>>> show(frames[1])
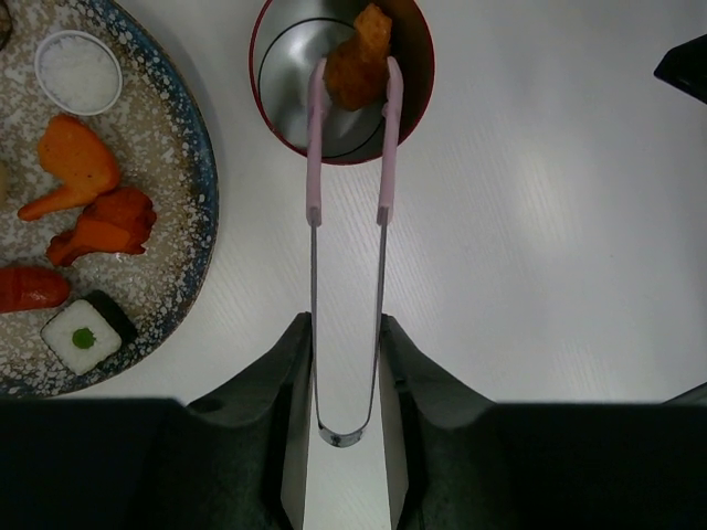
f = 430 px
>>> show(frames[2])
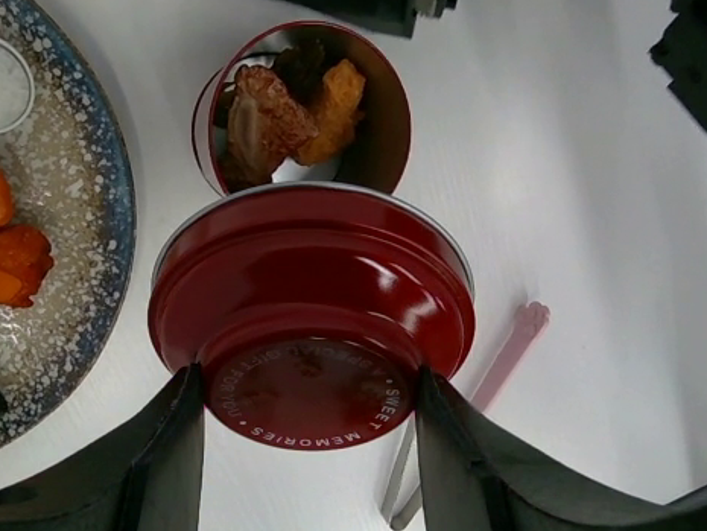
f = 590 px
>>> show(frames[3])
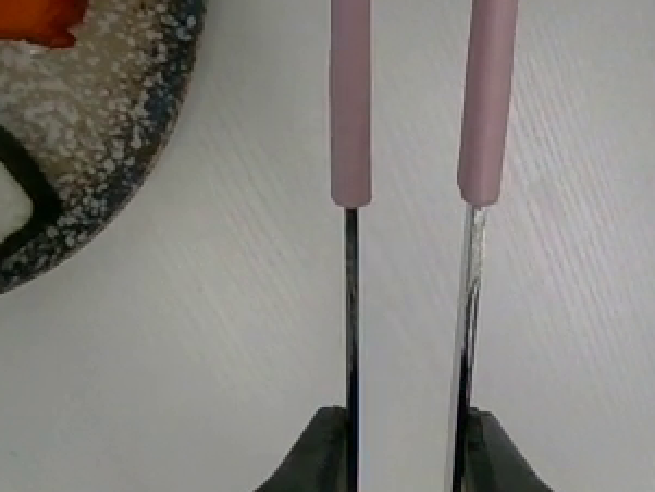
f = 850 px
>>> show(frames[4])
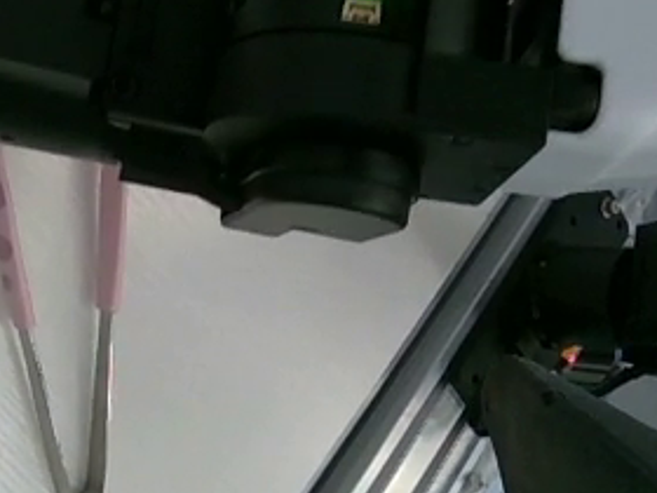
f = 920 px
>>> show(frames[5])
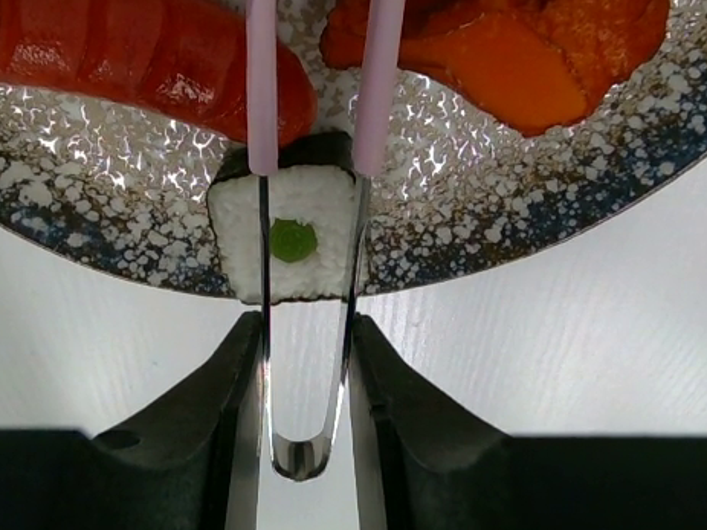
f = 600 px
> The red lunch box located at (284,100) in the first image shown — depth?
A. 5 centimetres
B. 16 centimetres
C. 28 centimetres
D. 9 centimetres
C. 28 centimetres
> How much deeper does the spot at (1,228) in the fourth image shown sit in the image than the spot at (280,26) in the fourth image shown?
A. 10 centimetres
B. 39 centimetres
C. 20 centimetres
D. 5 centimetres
C. 20 centimetres
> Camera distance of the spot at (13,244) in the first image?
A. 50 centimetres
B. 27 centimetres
B. 27 centimetres
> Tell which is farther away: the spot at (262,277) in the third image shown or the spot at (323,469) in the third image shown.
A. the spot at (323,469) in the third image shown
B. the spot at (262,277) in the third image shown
B. the spot at (262,277) in the third image shown
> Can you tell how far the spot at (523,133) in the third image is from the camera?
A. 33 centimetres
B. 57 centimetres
A. 33 centimetres
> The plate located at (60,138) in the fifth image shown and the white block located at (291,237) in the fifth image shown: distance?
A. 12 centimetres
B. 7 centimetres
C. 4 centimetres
B. 7 centimetres
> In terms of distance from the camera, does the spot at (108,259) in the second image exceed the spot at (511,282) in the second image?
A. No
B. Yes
A. No
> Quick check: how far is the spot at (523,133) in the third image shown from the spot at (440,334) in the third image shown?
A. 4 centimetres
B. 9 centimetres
B. 9 centimetres
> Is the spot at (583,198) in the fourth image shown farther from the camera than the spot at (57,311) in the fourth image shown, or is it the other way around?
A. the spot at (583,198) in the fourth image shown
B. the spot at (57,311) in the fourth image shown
A. the spot at (583,198) in the fourth image shown
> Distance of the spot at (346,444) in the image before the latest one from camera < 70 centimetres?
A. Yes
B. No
A. Yes
